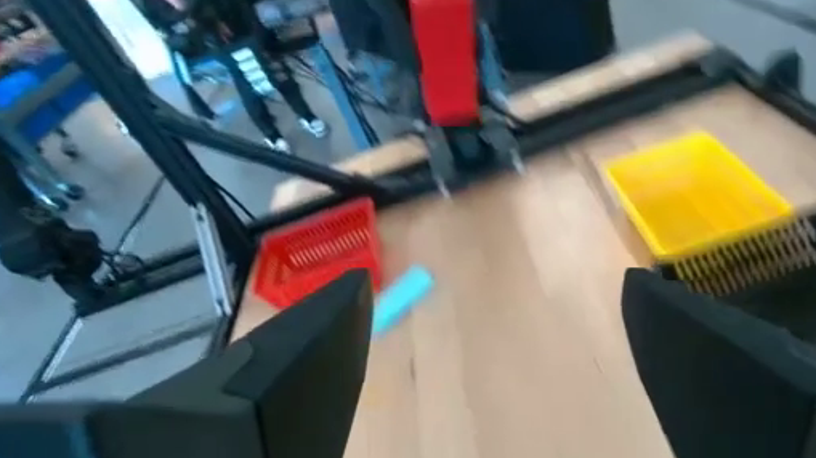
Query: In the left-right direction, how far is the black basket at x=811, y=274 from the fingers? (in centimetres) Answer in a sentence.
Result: The left/right gap between the gripper fingers and the black basket measures 28.7 centimeters to the right.
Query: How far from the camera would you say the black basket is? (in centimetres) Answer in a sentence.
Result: In camera coordinates, the black basket has a depth of 42.7 centimeters.
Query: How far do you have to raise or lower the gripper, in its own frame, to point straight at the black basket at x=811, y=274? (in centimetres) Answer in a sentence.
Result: For the arm to point straight at the black basket at x=811, y=274, its up/down shift in the tool frame is 14.9 centimeters down.
